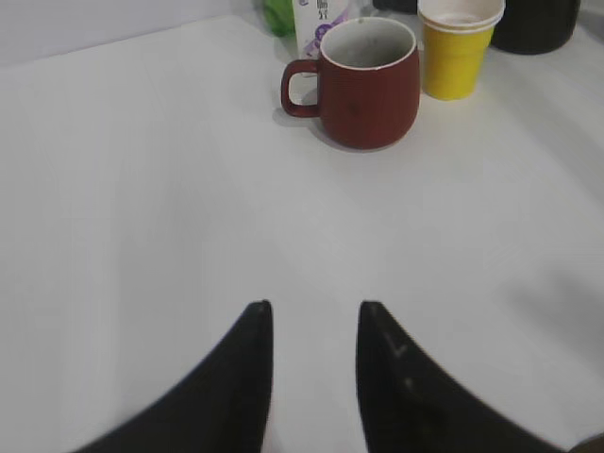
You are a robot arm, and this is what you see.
what is distance of the cup at [370, 117] to the camera
Give it in inches. Format: JSON
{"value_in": 15.0}
To pick up the cup at [370, 117], how wide is it across? Give it in inches. Format: JSON
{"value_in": 4.5}
